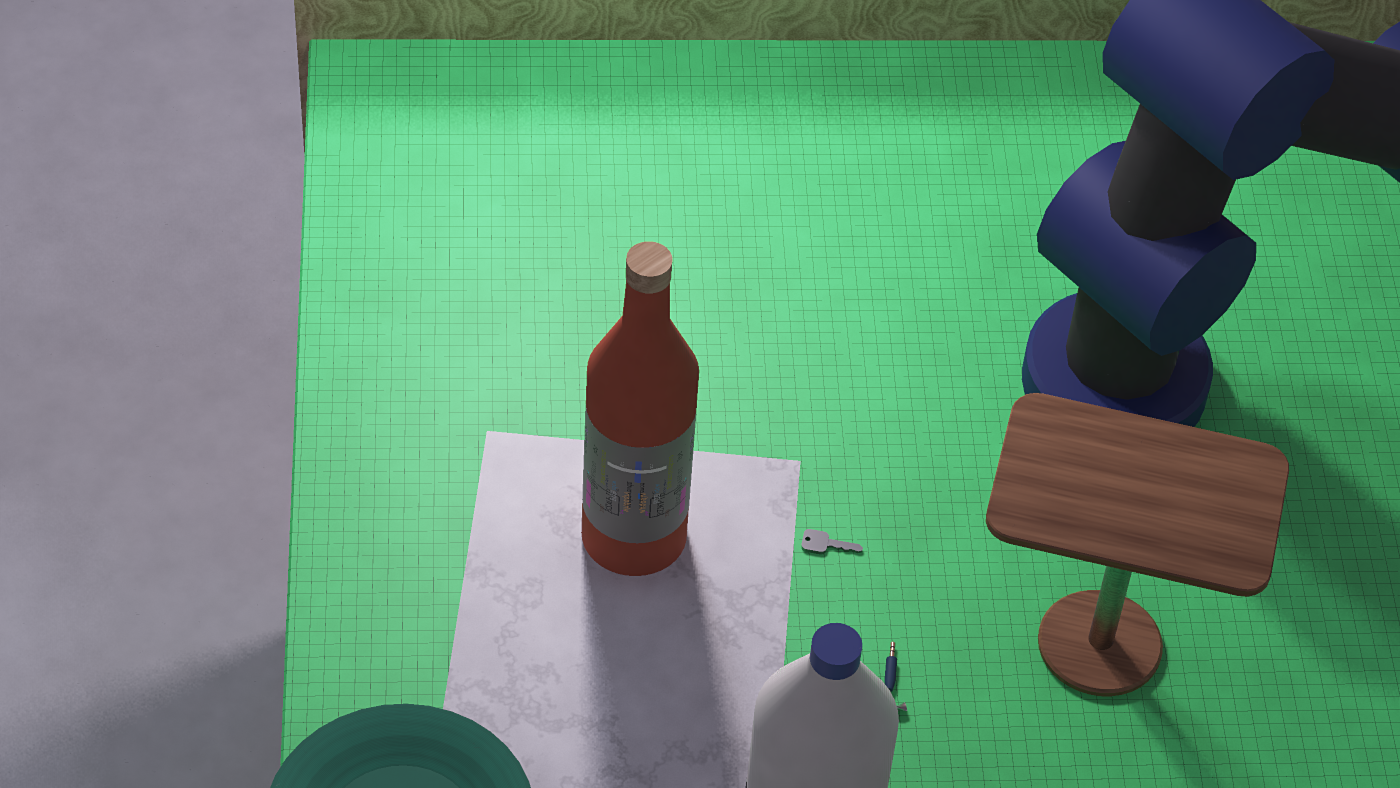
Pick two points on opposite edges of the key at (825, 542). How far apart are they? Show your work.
Real size ≈ 4.4 cm
Endpoints: (802, 539), (862, 549)
Size in the image = √((862 - 802)² + (549 - 539)²) = 61 px
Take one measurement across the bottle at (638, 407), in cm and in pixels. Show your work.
Real size ≈ 7.5 cm
Endpoints: (585, 406), (696, 410)
Size in the image = √((696 - 585)² + (410 - 406)²) = 111 px
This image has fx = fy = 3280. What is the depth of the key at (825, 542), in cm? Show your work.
Distance from the camera = focal length × real size / size in the image = 3280 × 4.4 / 61 = 236.6 cm
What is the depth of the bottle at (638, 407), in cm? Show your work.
Distance from the camera = focal length × real size / size in the image = 3280 × 7.5 / 111 = 221.6 cm
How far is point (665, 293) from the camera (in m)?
2.132
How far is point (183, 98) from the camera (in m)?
3.744
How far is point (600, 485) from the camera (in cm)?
226.3
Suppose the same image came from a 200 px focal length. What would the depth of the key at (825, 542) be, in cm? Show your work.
Distance from the camera = focal length × real size / size in the image = 200 × 4.4 / 61 = 14.4 cm
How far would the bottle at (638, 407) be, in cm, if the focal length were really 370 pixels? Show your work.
Distance from the camera = focal length × real size / size in the image = 370 × 7.5 / 111 = 25.0 cm
